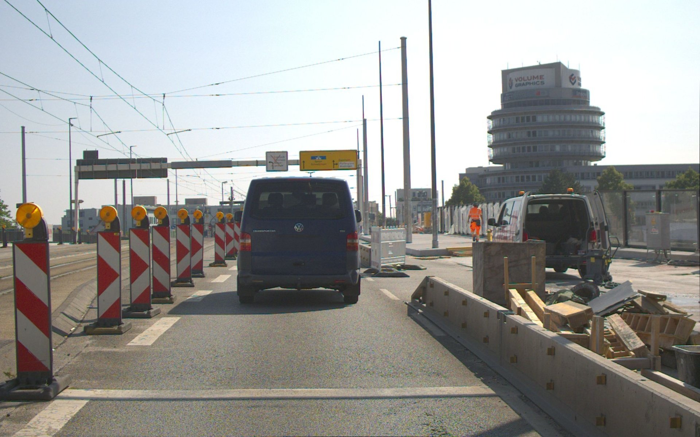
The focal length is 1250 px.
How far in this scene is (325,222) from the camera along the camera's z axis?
1803 cm

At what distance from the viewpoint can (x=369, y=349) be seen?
43.3 feet

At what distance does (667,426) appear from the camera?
6.40 meters

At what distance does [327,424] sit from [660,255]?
29.8m

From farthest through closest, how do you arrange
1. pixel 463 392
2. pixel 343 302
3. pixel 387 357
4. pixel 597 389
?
pixel 343 302, pixel 387 357, pixel 463 392, pixel 597 389

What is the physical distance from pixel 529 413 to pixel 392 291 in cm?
1336

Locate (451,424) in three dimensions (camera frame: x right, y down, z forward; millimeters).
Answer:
(728, 1464, 8748)

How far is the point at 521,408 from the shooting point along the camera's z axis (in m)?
9.37

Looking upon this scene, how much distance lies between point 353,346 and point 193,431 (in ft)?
16.7

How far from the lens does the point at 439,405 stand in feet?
31.2

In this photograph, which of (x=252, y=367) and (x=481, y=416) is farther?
(x=252, y=367)

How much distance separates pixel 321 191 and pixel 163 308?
2.96 m

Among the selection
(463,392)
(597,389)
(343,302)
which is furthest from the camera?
(343,302)

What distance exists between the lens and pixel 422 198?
194ft

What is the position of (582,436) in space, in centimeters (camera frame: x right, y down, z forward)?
(153, 144, 811)

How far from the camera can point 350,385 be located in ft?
34.8

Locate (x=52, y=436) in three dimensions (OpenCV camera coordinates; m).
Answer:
(-1.95, 1.46, 8.24)

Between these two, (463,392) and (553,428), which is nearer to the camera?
(553,428)

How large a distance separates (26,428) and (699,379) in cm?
524

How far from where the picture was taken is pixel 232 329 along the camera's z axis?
15273 mm

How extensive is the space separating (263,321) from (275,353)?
3.55 m

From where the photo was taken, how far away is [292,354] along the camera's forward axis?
12709 mm

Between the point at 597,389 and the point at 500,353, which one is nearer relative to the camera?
the point at 597,389
